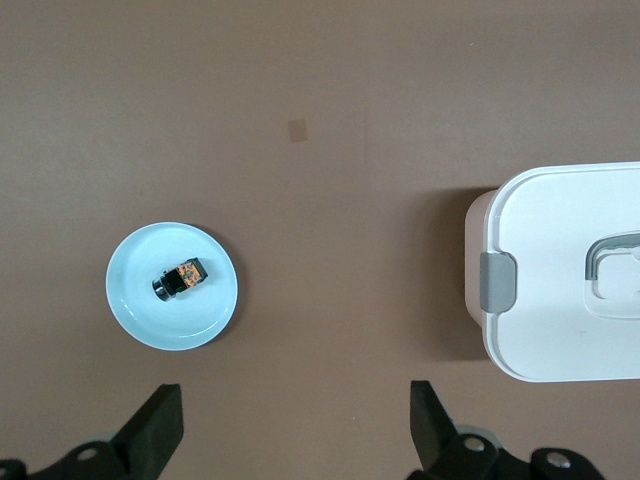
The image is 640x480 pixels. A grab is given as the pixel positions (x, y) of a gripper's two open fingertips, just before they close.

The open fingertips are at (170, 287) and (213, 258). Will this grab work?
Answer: No

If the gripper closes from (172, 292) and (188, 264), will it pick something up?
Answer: No

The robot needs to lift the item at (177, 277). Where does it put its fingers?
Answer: [[172, 260], [192, 293]]

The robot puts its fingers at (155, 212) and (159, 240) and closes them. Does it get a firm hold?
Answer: Yes

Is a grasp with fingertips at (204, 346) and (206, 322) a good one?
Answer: No

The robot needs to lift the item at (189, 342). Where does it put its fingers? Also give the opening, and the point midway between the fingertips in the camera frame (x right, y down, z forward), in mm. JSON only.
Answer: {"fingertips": [[198, 324], [212, 345]], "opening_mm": 37, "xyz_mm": [-172, 132, 566]}

